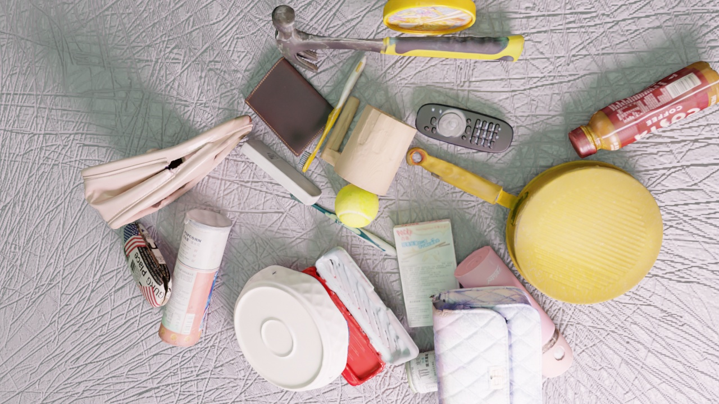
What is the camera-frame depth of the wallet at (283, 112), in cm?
77.7
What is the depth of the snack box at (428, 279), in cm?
76.7
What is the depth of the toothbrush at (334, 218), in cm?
78.9
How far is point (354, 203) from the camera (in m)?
0.722
